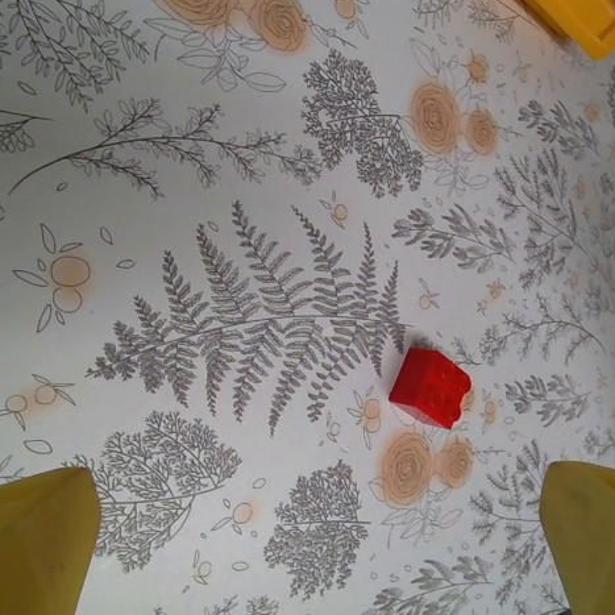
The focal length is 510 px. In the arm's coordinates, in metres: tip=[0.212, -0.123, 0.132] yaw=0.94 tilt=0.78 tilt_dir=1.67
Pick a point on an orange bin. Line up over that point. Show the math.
Orange bin: at (589, 8)
Where the gripper would land: (127, 404)
Offset right in the picture: about 0.267 m
Offset up in the picture: about 0.220 m
Picture right, in the arm's axes = (cos(yaw), sin(yaw)) = (cos(0.94), sin(0.94)) = (0.590, 0.808)
Picture up, in the arm's axes = (-sin(yaw), cos(yaw)) = (-0.808, 0.590)
Move = offset right * picture right + offset up * picture up = 0.267 * (0.590, 0.808) + 0.220 * (-0.808, 0.590) = (-0.020, 0.346) m
New position = tip + move = (0.212, -0.123) + (-0.020, 0.346) = (0.192, 0.223) m
Length of the move = sqrt((-0.020)^2 + 0.346^2) = 0.347 m
Lined up to begin with (within 0.02 m)? 0.347 >= 0.02, so no
